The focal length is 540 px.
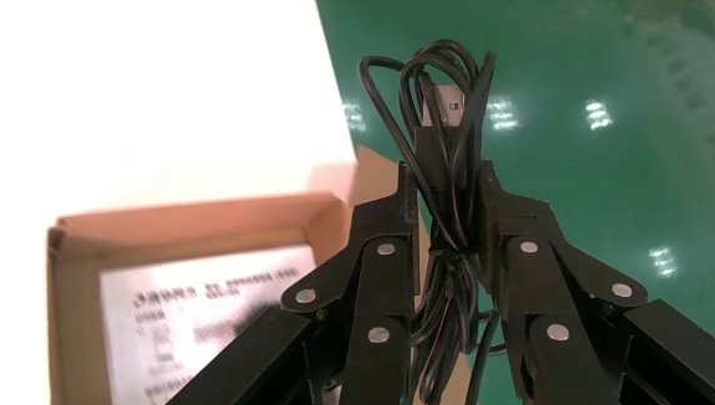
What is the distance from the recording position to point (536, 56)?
1.916 m

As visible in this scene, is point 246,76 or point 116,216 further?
point 246,76

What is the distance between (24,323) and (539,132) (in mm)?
1641

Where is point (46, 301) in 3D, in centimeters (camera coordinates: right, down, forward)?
(-17.6, 5.6, 33.0)

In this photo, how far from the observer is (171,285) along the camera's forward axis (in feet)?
1.240

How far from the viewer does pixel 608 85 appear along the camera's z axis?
6.758ft

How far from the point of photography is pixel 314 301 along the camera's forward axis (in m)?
0.100

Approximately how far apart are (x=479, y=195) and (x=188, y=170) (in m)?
0.309

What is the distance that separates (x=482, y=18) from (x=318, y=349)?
1.949 meters

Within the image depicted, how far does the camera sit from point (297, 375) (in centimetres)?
9.4

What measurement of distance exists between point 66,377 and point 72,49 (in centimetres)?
21.5

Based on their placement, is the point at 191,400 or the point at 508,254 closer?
the point at 191,400

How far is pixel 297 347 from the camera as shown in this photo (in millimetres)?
92

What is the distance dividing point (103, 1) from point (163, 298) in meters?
0.222

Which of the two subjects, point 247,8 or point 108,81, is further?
point 247,8

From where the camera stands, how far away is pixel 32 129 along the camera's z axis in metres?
0.359

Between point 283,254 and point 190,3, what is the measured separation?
220mm

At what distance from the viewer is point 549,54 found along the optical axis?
196.3cm

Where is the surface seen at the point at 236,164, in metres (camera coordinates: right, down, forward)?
(-0.093, -0.030, 0.431)

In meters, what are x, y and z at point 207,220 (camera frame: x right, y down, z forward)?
(-0.102, 0.012, 0.390)

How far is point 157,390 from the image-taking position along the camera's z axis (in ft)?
1.162

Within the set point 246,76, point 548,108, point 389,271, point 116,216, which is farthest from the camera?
point 548,108

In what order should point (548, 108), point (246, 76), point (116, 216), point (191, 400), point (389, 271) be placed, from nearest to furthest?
1. point (191, 400)
2. point (389, 271)
3. point (116, 216)
4. point (246, 76)
5. point (548, 108)
